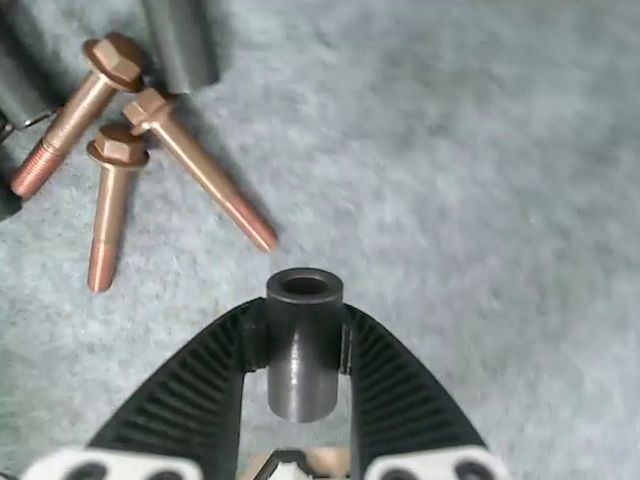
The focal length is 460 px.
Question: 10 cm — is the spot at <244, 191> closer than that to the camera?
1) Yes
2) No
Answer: 2) No

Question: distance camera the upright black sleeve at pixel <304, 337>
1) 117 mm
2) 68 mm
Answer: 1) 117 mm

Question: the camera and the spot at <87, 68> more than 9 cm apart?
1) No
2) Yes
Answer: 2) Yes

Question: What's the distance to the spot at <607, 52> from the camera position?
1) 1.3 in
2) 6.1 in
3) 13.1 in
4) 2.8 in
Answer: 2) 6.1 in

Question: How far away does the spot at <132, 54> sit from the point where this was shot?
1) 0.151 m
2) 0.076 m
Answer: 1) 0.151 m

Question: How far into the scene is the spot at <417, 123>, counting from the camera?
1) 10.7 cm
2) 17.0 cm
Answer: 2) 17.0 cm

